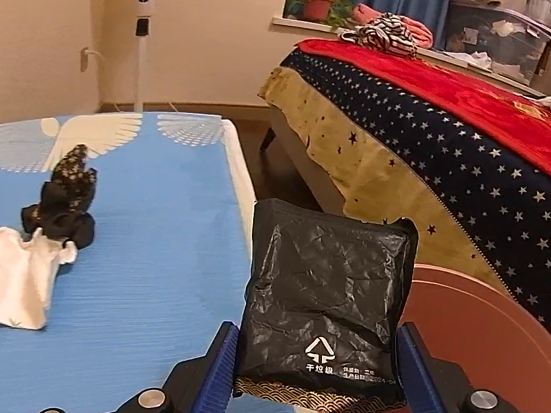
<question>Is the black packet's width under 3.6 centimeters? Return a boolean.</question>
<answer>False</answer>
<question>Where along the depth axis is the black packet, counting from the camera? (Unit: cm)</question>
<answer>12.8</answer>
